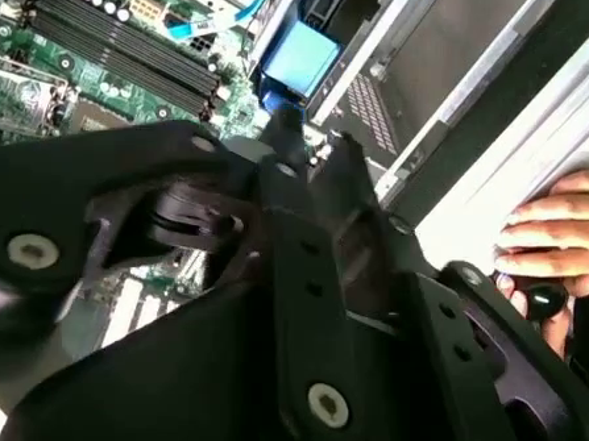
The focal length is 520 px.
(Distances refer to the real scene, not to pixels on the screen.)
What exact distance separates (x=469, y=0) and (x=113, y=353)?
292mm

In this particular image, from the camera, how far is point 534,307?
45.2 cm

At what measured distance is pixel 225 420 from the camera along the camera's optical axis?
0.07 meters

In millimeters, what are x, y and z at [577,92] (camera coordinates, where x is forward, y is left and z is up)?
(389, -213, 96)

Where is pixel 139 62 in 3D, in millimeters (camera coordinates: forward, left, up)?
(352, 108, 109)

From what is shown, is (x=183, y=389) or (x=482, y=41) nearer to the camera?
(x=183, y=389)

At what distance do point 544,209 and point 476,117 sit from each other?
252mm

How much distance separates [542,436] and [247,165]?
7.9 centimetres

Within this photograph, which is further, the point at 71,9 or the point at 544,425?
the point at 71,9

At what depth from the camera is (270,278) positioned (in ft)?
0.28

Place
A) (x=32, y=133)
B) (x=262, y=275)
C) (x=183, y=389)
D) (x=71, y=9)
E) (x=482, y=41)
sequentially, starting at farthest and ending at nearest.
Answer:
(x=32, y=133) → (x=71, y=9) → (x=482, y=41) → (x=262, y=275) → (x=183, y=389)

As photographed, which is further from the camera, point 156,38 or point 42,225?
point 156,38

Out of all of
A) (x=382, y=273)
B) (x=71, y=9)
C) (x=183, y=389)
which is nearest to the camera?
(x=183, y=389)

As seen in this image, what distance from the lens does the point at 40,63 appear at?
356mm

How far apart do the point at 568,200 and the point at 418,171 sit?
9.76 inches

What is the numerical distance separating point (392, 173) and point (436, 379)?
0.536 feet

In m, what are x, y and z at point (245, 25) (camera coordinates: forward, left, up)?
(0.346, 0.033, 0.132)

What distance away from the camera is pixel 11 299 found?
64mm

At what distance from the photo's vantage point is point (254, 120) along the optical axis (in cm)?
38.3

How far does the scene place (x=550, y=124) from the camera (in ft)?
1.33

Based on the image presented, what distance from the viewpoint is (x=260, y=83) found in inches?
8.83

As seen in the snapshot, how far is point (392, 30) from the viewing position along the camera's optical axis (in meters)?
0.36
